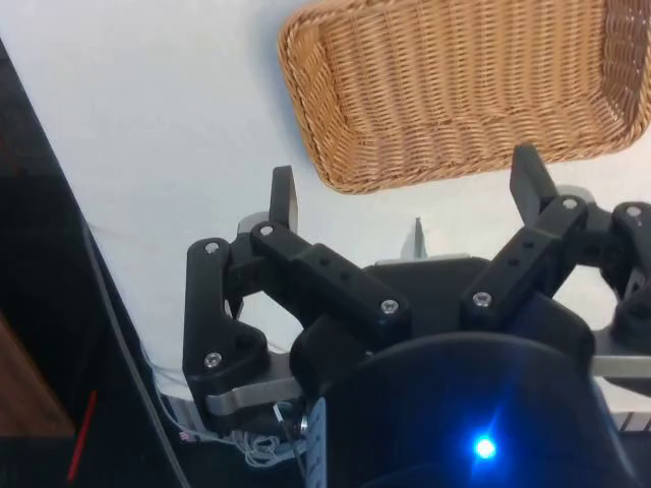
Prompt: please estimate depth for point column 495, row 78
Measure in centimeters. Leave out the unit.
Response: 56.3

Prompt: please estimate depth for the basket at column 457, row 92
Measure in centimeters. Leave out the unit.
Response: 57.1

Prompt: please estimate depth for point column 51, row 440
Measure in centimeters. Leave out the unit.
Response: 111.6

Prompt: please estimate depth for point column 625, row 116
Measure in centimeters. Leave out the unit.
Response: 55.0

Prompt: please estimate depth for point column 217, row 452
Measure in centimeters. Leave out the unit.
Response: 108.2

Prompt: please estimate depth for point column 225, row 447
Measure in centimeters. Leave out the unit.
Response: 108.6

